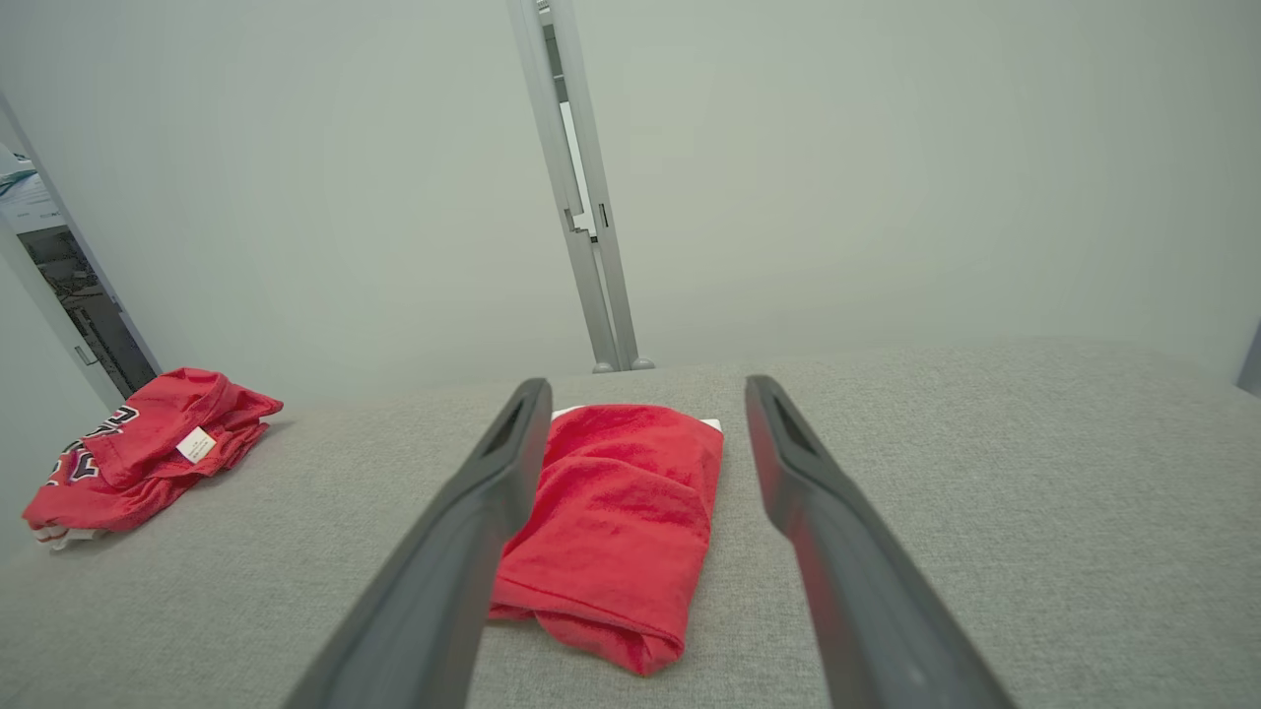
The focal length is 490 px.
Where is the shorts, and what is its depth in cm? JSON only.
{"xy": [621, 512], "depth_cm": 25.3}
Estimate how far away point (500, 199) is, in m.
0.745
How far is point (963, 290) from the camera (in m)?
0.694
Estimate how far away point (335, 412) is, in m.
0.548
